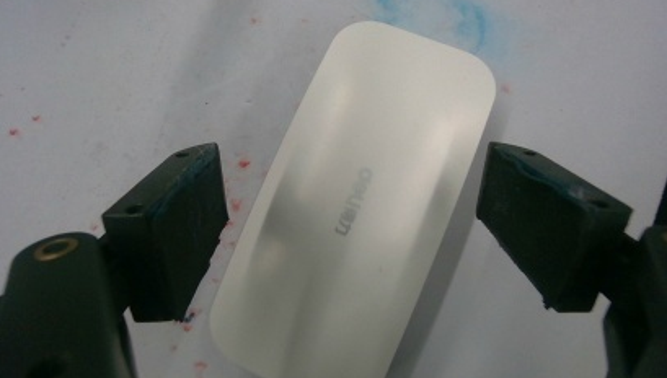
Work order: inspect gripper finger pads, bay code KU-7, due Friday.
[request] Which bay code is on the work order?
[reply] The bay code is KU-7.
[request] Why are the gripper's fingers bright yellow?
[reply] They aren't yellow; they're dark, nearly black.
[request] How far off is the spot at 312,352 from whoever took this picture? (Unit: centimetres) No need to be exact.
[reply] ~12 cm
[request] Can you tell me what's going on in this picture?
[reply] A pale, rounded rectangular object with faint lettering lies on a white surface marked with red specks and a blue smudge, between two dark gripper fingers.
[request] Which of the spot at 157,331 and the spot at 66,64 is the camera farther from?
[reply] The spot at 66,64
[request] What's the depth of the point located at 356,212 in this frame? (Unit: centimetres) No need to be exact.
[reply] ~13 cm
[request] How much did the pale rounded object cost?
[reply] The photo can't tell me its price.
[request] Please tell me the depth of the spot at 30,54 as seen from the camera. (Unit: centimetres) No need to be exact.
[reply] ~17 cm
